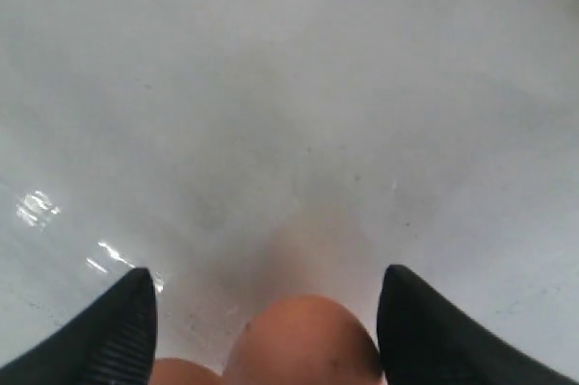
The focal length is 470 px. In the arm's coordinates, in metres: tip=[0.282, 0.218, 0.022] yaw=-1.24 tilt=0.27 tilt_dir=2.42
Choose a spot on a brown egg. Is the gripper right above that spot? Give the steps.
Brown egg: at (303, 364)
Where the gripper would land: (267, 301)
Offset right in the picture ≈ 0.013 m
Offset up in the picture ≈ 0.003 m
Picture right, in the arm's axes = (cos(yaw), sin(yaw)) = (cos(-1.24), sin(-1.24)) = (0.325, -0.946)
Picture up, in the arm's axes = (-sin(yaw), cos(yaw)) = (0.946, 0.325)
Move = offset right · picture right + offset up · picture up = 0.013 · (0.325, -0.946) + 0.003 · (0.946, 0.325) = (0.007, -0.011) m
Goal = tip + move = (0.282, 0.218) + (0.007, -0.011) = (0.289, 0.207) m
Length of the move = √(0.007² + (-0.011)²) = 0.013 m
Lined up (within 0.02 m)? 0.013 < 0.02, so yes
